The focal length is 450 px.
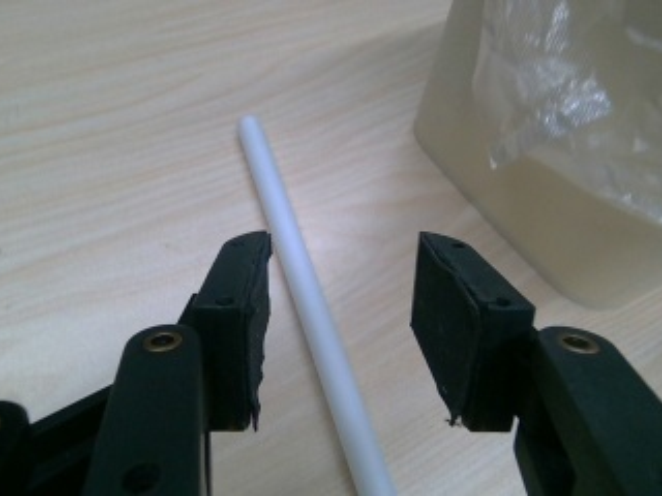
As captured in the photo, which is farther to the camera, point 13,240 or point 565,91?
point 13,240

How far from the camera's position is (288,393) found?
167mm

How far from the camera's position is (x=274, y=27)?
0.287 meters

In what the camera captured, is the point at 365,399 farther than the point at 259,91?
No

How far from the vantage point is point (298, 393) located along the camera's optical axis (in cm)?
16.8

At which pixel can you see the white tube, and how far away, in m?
(309, 300), 0.181 m

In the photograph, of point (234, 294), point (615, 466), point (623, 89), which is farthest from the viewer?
point (623, 89)

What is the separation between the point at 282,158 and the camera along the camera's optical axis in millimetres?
229

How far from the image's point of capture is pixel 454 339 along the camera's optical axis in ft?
0.283

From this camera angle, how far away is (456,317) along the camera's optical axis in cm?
8.5

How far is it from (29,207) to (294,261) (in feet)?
0.401

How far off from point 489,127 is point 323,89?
0.132 meters

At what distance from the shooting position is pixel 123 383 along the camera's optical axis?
0.060 m

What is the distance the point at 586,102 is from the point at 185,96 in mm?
195

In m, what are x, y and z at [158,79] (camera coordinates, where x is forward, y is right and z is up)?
(0.248, -0.098, 0.095)

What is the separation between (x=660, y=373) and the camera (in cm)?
19.4

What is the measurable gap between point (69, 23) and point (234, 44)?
102 mm

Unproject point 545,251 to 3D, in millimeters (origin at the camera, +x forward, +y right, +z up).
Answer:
(200, 93, -1)
